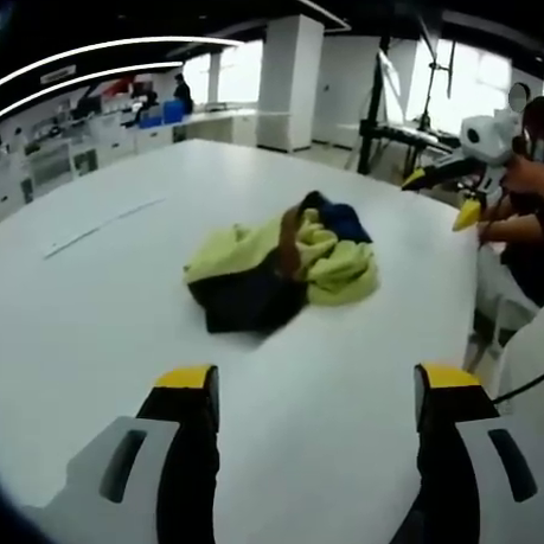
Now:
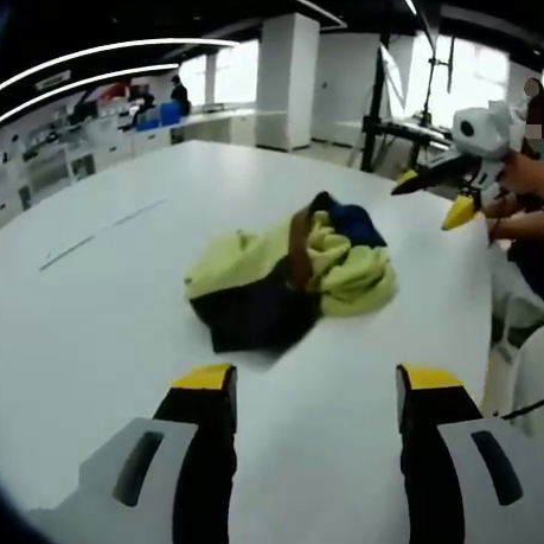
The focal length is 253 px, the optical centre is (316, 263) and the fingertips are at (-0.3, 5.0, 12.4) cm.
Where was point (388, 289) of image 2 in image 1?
[370, 281]
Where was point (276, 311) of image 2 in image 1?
[266, 297]
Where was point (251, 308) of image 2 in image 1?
[243, 293]
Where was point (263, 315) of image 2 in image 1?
[254, 300]
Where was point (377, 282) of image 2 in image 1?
[360, 274]
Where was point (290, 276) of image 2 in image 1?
[280, 266]
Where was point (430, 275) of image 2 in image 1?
[414, 271]
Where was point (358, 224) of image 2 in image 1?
[346, 221]
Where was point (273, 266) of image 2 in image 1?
[264, 256]
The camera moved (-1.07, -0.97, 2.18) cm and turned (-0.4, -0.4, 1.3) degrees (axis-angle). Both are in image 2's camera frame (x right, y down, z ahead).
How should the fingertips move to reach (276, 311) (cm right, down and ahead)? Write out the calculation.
Same point in image 1: (266, 297)
Lens distortion: small
Without the rotation = (266, 297) rotated by (0.4, 0.4, -1.3) degrees = (269, 296)
Disparity in y = 296 − 311 = -15 px
Pixels from centre = 296 − 263 = 33 px
Depth = (focal length × move down − pixels from centre × move ahead) ÷ disparity = (253 × (-0.97) − 33 × 2.18) ÷ (-15) = (-245.41 − 71.94) ÷ (-15) = -317.35 ÷ (-15) = 21.2 cm
Right of the camera ≈ -3.3 cm
Down from the camera ≈ 4.2 cm
From the fingertips = (right, down, depth) − fingertips = (-3.3, 4.2, 21.2) − (-0.3, 5.0, 12.4) = (-3.0, -0.8, 8.8) cm
Between the fingers? no
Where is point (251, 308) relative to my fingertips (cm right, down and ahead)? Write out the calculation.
Same point in image 1: (243, 293)
Lens distortion: small
Without the rotation = (243, 293) rotated by (0.4, 0.4, -1.3) degrees = (246, 293)
Disparity in y = 293 − 308 = -15 px
Pixels from centre = 293 − 263 = 30 px
Depth = (focal length × move down − pixels from centre × move ahead) ÷ disparity = (253 × (-0.97) − 30 × 2.18) ÷ (-15) = (-245.41 − 65.4) ÷ (-15) = -310.81 ÷ (-15) = 20.7 cm
Right of the camera = (x − centre x) × depth ÷ focal length = (251 − 316) × 20.7 ÷ 253 = -5.3 cm
Down from the camera = (y − centre y) × depth ÷ focal length = (308 − 263) × 20.7 ÷ 253 = 3.7 cm
From the fingertips = (right, down, depth) − fingertips = (-5.3, 3.7, 20.7) − (-0.3, 5.0, 12.4) = (-5.0, -1.3, 8.3) cm
Between the fingers? no
